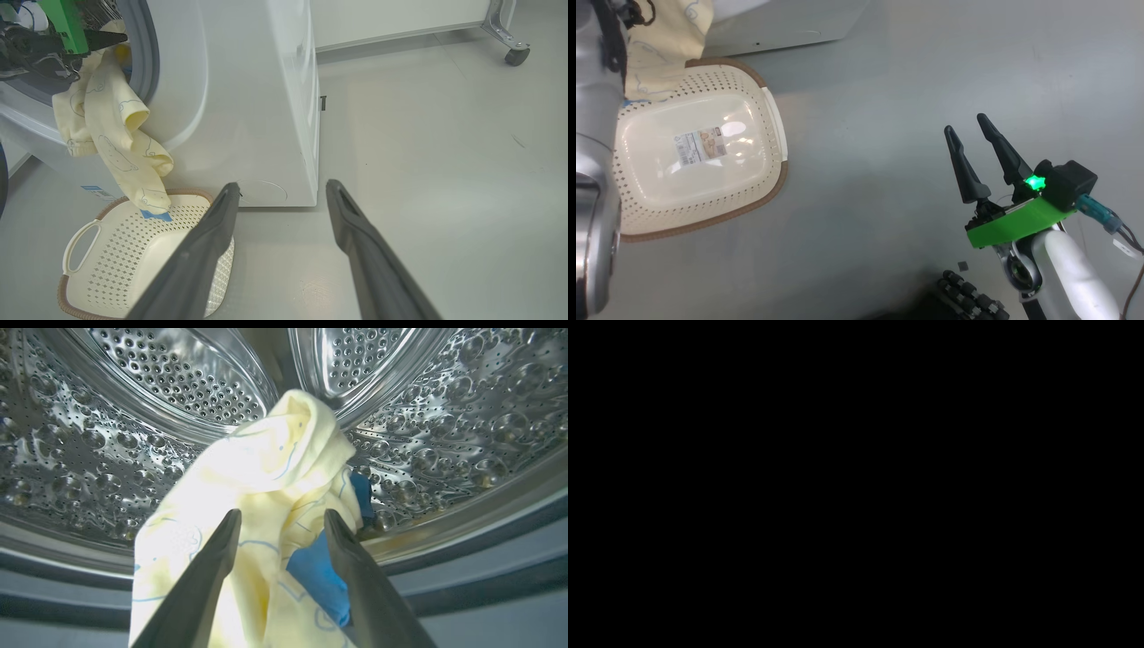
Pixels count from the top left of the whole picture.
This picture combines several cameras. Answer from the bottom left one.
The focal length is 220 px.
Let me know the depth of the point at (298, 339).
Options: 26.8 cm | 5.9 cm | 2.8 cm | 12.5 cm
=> 26.8 cm
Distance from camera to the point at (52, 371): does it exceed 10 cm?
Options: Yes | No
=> Yes
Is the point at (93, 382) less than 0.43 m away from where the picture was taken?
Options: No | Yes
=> Yes
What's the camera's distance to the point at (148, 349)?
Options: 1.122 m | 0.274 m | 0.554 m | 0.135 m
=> 0.274 m
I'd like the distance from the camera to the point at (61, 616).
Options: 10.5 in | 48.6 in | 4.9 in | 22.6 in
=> 4.9 in
